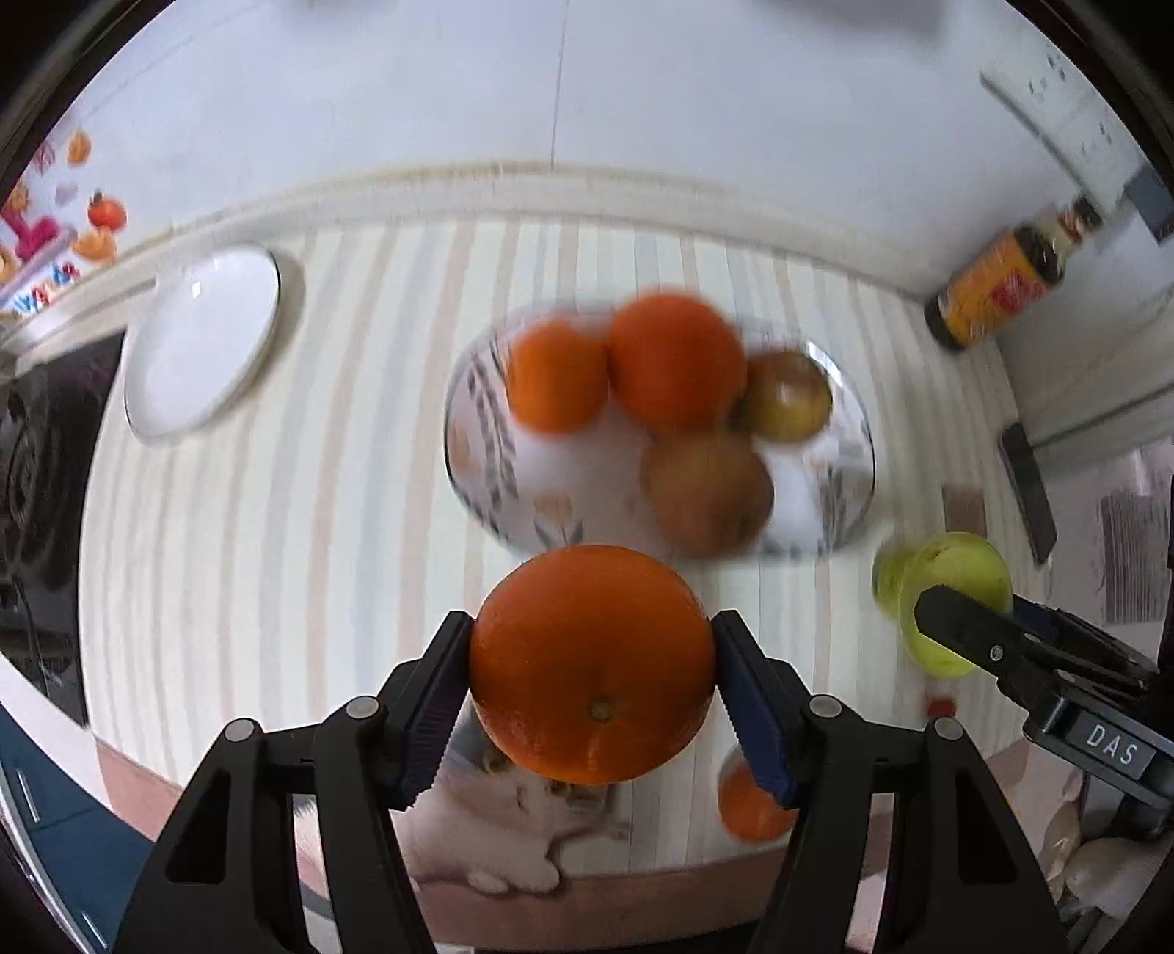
the brown fruit seen at (706, 485) aperture needed: 6.0 cm
the white round plate seen at (540, 492) depth (from camera): 25.6 cm
